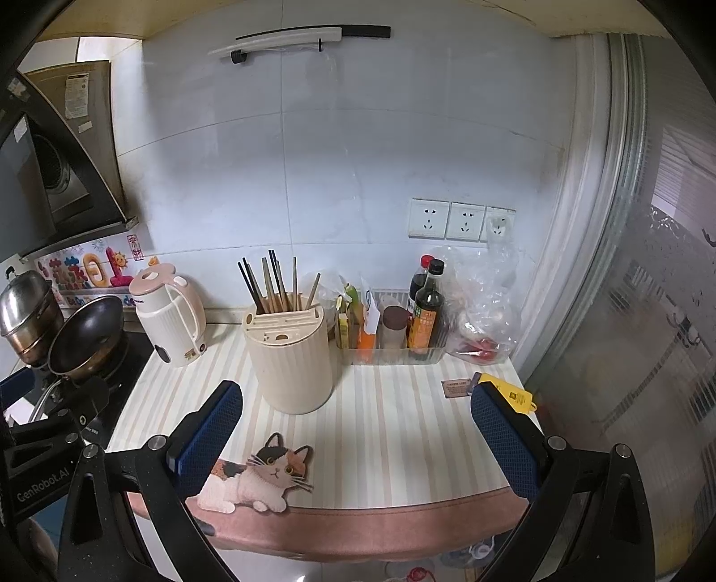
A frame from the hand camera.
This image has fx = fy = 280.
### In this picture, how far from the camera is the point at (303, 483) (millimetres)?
About 405 millimetres.

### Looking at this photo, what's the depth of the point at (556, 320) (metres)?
About 0.552 metres.

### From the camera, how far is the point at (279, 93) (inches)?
About 15.7 inches.

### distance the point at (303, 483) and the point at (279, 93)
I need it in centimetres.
About 71.8 centimetres.

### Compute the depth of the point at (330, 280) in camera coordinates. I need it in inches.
About 23.7 inches.

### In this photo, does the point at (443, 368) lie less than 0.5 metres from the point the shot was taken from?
No.

